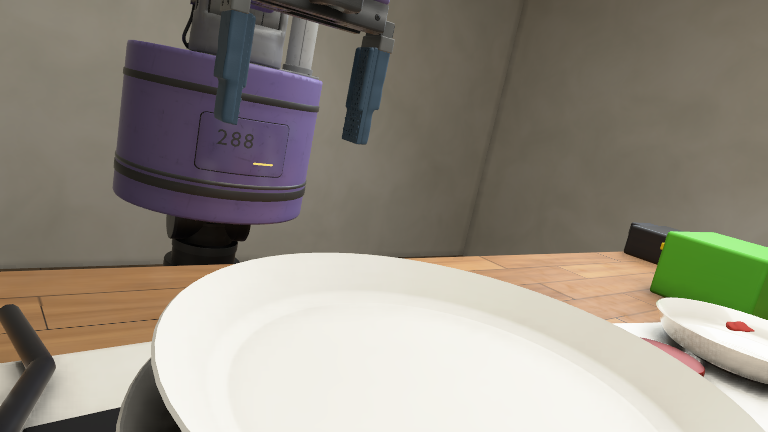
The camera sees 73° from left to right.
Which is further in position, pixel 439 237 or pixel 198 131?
pixel 439 237

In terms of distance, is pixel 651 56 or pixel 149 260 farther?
pixel 651 56

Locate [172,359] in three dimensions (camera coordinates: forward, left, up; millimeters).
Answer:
(181, 73, -50)

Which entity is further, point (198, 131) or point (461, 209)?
point (461, 209)

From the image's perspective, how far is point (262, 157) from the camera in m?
0.854

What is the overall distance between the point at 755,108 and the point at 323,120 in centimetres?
231.2

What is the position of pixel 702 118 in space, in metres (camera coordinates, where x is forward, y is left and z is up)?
(2.887, -1.768, 0.541)

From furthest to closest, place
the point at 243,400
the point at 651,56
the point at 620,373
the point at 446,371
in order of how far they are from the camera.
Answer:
the point at 651,56
the point at 620,373
the point at 446,371
the point at 243,400

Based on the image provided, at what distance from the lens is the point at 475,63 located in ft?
12.127

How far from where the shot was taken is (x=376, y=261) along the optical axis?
337 millimetres

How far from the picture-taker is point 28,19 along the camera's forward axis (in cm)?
209.7

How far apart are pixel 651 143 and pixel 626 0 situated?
923mm

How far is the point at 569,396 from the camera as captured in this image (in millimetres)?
249

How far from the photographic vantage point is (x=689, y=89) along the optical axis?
115.82 inches

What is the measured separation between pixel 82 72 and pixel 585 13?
9.787ft

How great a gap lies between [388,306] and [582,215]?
336.4cm

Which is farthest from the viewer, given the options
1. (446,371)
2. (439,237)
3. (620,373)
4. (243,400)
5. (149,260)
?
(439,237)

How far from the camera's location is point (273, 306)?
0.274 metres

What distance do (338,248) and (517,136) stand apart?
1.567 meters

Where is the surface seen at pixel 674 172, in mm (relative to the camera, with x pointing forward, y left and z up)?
(2990, -1670, 250)

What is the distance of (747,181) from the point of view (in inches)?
106.89

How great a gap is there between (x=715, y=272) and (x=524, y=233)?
2.749 meters

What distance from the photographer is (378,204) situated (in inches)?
138.20
